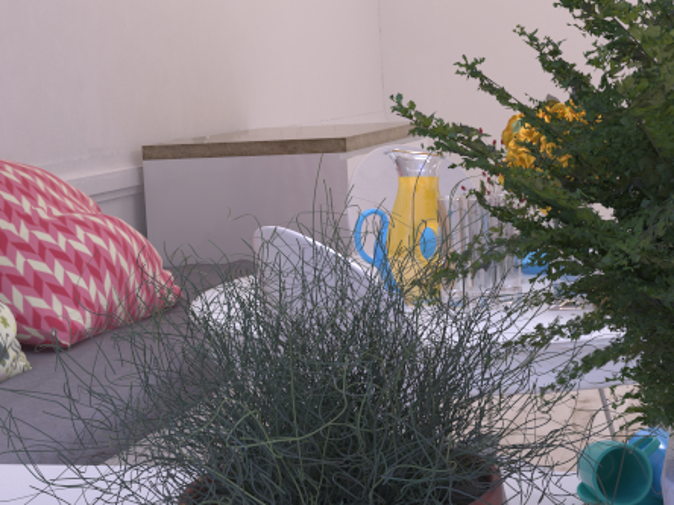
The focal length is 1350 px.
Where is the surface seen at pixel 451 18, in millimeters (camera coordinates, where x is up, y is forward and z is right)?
(1206, 6866, 589)

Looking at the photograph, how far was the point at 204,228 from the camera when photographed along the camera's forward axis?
13.7 ft

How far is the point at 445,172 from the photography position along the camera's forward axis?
3464 mm

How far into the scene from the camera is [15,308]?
2.87 metres

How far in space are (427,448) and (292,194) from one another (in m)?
3.18

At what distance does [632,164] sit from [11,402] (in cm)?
189

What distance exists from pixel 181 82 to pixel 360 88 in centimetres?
216

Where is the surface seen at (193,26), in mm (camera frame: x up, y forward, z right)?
(785, 4682, -496)

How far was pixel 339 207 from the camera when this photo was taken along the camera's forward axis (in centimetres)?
403

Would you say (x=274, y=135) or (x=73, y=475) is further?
(x=274, y=135)

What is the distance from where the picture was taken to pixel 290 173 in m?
4.06

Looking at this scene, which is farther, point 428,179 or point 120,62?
point 120,62

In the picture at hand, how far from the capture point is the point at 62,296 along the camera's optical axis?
2.89m

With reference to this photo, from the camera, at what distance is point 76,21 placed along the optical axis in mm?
3891

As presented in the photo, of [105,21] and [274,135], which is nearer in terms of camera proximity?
[105,21]

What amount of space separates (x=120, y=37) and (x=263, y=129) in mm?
930

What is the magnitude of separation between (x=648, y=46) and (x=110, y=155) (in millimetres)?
3476

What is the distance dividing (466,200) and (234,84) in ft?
9.50

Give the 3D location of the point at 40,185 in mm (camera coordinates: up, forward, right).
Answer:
(153, 3090, -663)

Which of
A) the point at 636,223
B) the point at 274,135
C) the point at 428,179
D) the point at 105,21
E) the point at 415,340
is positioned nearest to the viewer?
the point at 636,223

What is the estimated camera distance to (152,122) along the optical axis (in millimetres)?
4366

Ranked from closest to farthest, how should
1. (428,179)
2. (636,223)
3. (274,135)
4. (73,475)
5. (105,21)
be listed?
(636,223) → (73,475) → (428,179) → (105,21) → (274,135)

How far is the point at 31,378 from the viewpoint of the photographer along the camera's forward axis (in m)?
2.64
